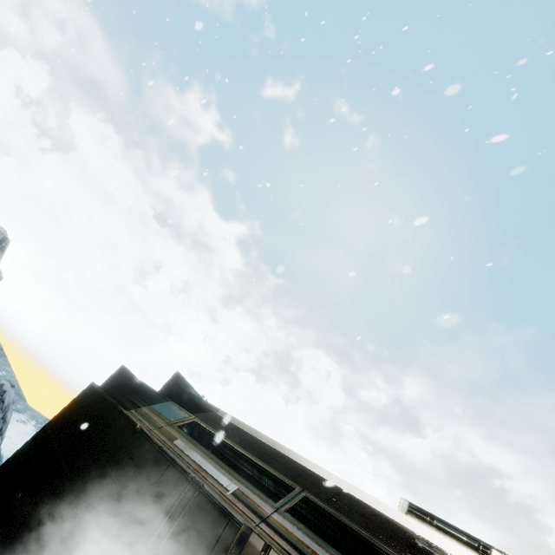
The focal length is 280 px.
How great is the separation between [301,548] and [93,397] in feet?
23.2

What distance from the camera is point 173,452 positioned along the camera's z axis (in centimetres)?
584

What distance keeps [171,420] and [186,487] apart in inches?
106

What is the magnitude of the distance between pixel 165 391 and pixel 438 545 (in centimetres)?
909

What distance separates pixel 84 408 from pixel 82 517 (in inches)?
133

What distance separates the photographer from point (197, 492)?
4.66 meters

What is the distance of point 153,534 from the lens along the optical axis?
4398 mm

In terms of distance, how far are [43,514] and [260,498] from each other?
4516 millimetres

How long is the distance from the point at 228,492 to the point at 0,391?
12654mm

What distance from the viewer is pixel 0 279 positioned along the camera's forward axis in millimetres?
10984

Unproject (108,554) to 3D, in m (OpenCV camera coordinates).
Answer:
(-2.69, 4.42, 4.43)

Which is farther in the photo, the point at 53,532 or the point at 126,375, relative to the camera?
the point at 126,375

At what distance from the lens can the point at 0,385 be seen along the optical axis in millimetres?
11922

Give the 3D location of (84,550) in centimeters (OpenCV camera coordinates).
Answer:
(-322, 455, 463)

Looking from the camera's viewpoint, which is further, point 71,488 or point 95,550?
point 71,488

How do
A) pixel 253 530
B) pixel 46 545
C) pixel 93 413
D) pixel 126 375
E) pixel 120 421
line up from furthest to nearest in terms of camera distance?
pixel 126 375 → pixel 93 413 → pixel 120 421 → pixel 46 545 → pixel 253 530

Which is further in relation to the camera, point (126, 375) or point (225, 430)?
point (126, 375)

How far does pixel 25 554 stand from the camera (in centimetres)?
500

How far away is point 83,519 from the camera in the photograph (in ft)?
16.7

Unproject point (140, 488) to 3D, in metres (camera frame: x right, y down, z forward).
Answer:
(-2.52, 3.90, 5.13)

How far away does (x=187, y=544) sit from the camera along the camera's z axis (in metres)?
4.10

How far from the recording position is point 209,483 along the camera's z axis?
16.5 feet

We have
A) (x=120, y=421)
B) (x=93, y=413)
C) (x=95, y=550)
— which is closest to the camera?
(x=95, y=550)
